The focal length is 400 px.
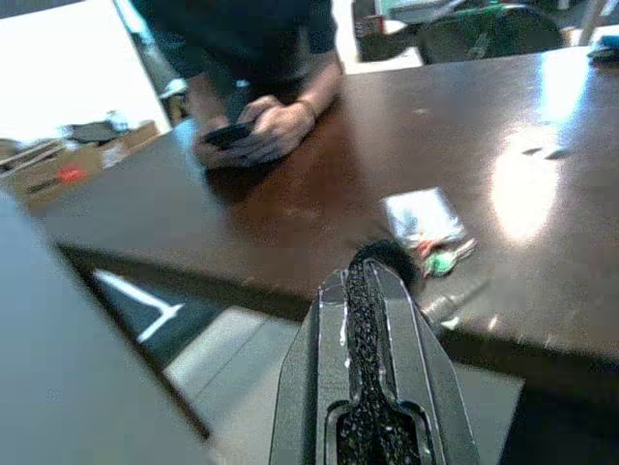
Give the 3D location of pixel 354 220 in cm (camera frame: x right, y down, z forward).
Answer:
(4.5, -1.2, 41.1)

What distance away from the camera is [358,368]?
72 millimetres

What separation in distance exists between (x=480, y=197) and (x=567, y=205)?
0.073 m

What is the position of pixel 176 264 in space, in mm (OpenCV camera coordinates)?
(-147, 36, 429)

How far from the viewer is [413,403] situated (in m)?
0.065

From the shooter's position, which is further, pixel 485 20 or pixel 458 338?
pixel 485 20

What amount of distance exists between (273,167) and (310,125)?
0.134 m

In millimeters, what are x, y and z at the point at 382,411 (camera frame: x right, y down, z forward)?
(12, 30, 65)

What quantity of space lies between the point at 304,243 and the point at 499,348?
0.662 feet

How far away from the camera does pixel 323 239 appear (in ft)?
1.302

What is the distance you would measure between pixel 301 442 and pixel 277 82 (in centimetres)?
95.2

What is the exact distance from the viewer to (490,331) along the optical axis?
26.4 centimetres

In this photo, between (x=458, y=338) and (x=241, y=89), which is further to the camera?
(x=241, y=89)

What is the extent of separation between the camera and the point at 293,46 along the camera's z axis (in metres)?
0.831

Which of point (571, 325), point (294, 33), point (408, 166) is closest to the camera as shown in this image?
point (571, 325)

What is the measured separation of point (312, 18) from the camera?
779mm

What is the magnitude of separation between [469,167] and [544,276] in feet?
0.623

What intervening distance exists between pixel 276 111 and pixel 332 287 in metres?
0.546

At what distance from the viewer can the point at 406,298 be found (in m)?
0.085

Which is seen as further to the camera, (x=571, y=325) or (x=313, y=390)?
(x=571, y=325)

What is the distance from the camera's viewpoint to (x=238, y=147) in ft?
1.886

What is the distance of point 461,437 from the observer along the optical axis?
6.1 centimetres

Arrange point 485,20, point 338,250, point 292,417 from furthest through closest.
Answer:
point 485,20
point 338,250
point 292,417
